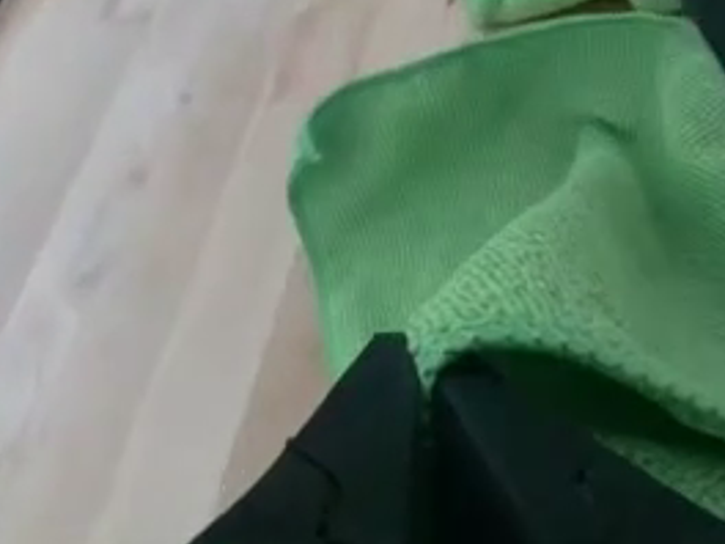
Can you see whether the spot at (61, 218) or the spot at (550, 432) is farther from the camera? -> The spot at (61, 218)
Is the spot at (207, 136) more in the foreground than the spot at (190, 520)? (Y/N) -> N
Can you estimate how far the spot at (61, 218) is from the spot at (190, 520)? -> Approx. 176 millimeters
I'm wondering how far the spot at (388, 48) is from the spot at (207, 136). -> Approx. 87 millimeters
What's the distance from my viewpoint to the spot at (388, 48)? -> Approx. 349 millimeters
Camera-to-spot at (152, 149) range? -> Approx. 390 millimeters
